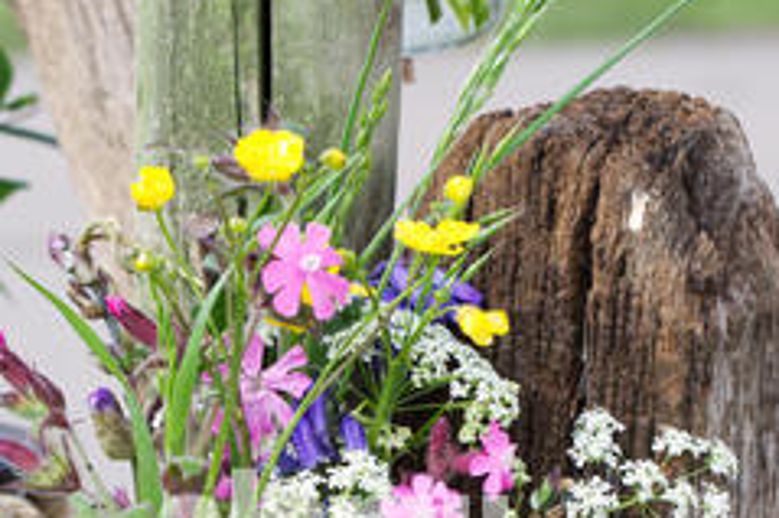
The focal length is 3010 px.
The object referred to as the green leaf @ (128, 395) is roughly 0.067 m long.
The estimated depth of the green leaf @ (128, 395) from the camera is 0.745 m.
